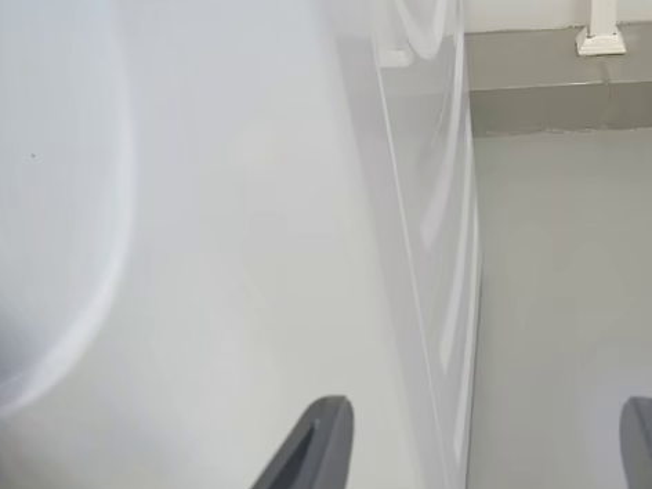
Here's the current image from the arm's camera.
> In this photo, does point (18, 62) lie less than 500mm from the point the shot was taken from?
Yep.
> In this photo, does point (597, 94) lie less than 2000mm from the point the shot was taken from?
Yep.
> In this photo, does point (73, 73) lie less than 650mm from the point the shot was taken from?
Yep.
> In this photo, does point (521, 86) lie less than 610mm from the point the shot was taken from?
Nope.
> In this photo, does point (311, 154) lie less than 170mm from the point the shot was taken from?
Nope.
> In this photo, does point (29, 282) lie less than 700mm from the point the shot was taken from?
Yep.
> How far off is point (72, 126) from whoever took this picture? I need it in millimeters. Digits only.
276
